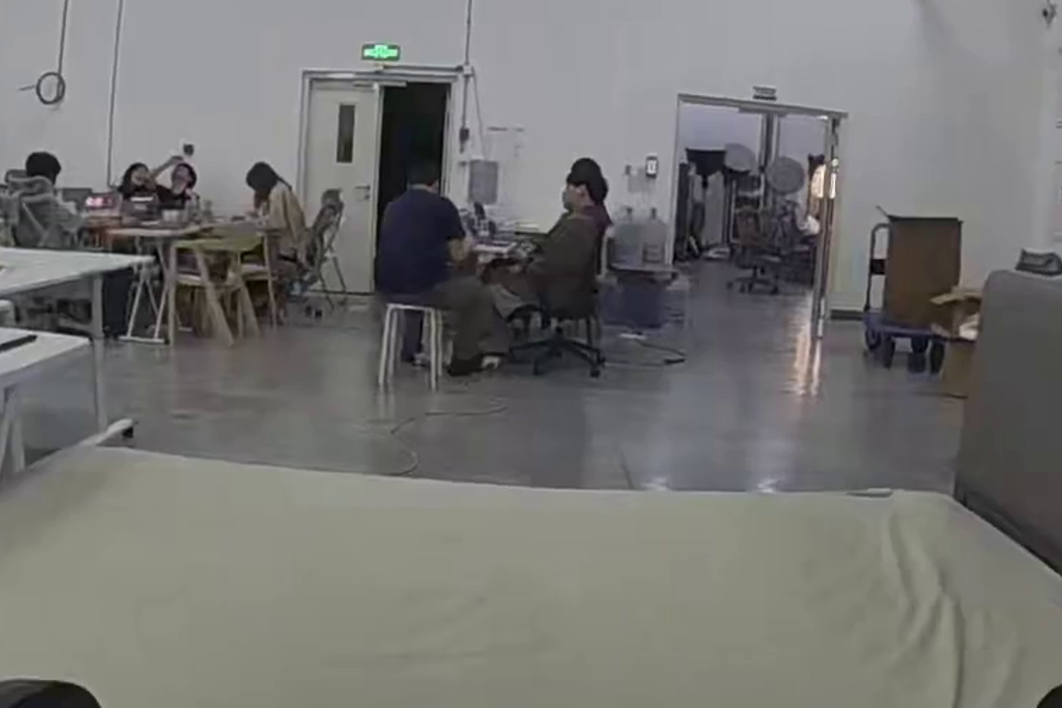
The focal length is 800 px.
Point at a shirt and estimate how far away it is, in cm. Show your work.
Location: (419, 229)
Edges: (413, 293), (428, 189)
Span in the image = √((428 - 413)² + (293 - 189)²) = 105 px
Physical span ≈ 56.5 cm
Distance from the camera = focal length × physical span / span in the image = 800 × 56.5 / 105 = 430.5 cm
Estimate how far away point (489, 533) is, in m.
1.365
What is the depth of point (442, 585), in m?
1.165
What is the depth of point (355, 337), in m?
5.468
